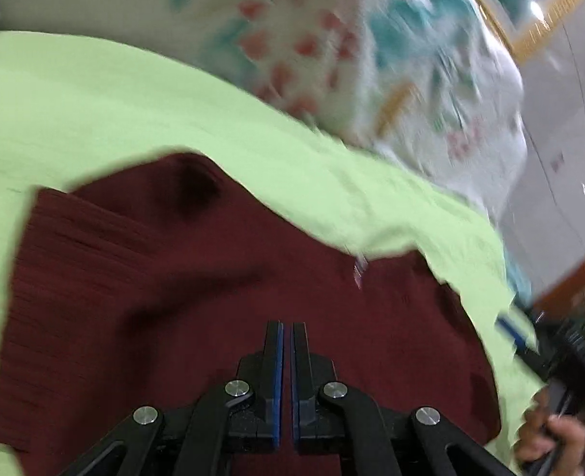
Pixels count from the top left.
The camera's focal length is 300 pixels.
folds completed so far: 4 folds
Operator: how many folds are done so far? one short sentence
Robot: 4 folds are done so far.
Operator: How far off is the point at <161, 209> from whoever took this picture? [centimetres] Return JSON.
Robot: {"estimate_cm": 19.2}
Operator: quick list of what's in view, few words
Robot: Maroon cloth, light green sheet, patterned fabric, black gripper, part of a hand
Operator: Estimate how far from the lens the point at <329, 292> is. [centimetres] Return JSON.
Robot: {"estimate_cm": 25.0}
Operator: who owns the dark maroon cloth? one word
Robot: Unknown
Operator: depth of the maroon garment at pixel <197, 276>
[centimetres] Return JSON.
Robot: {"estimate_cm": 17.7}
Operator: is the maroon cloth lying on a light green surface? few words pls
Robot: Yes, it is.
